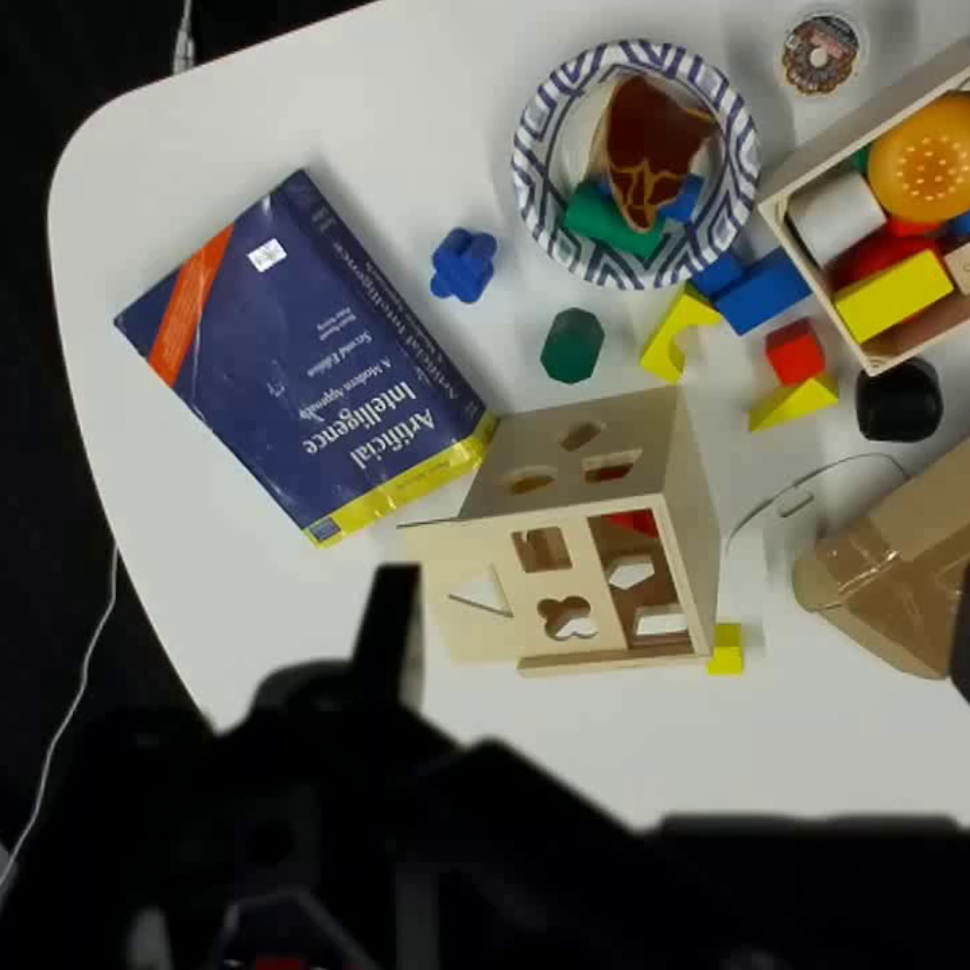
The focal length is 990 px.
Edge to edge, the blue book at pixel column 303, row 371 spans 9.3 inches.
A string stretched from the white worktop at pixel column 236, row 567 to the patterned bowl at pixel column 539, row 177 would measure 18.7 inches.
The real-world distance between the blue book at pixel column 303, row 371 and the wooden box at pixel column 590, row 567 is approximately 10.0 inches.
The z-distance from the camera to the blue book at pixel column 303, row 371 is 28.4 inches.
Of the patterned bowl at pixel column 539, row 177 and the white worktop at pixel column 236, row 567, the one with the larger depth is the white worktop.
